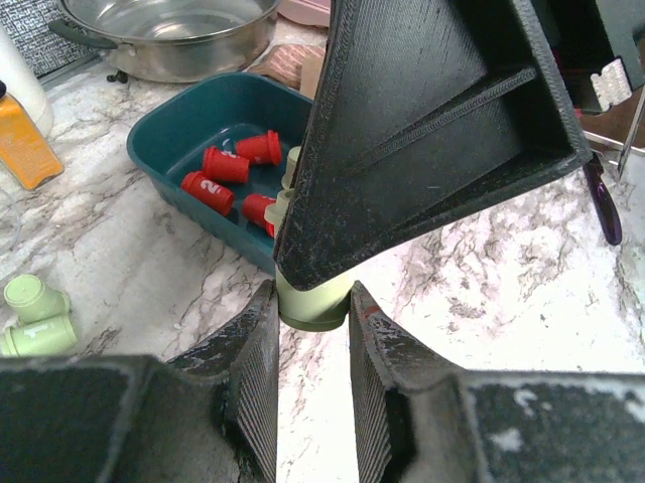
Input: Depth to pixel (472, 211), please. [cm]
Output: Around 9.9 centimetres.
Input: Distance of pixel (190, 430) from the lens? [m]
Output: Around 0.050 metres.
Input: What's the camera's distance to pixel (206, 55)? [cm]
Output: Around 44.7 centimetres.
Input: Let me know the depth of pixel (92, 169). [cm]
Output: Around 41.1 centimetres.
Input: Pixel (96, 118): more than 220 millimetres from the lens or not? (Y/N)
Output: Y.
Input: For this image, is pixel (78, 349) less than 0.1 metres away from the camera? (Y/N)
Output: N.
